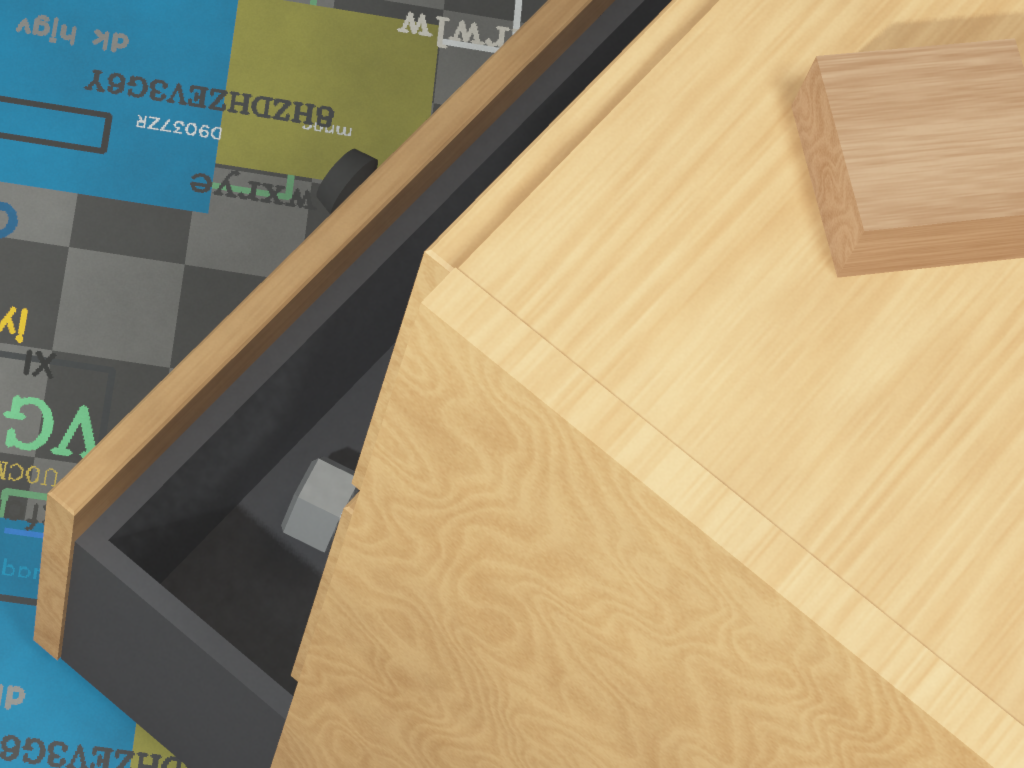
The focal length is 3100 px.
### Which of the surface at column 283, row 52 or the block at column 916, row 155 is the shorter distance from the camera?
The block at column 916, row 155.

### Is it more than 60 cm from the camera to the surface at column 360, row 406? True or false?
True.

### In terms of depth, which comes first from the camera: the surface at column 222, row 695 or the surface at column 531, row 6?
The surface at column 222, row 695.

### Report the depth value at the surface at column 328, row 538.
~117.2 cm.

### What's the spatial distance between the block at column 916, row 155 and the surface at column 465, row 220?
~10.8 cm.

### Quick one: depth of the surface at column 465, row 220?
~74.3 cm.

